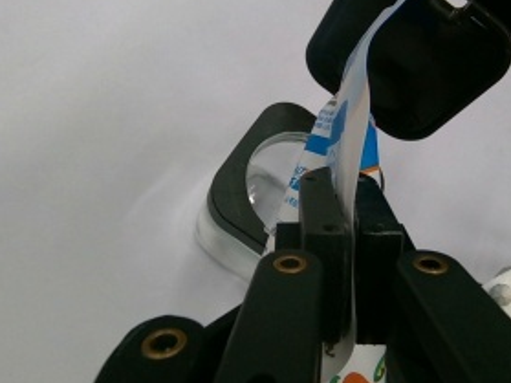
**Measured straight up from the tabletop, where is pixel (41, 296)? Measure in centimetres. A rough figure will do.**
0

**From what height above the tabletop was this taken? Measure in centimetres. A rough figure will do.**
25

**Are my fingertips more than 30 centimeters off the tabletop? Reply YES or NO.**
NO

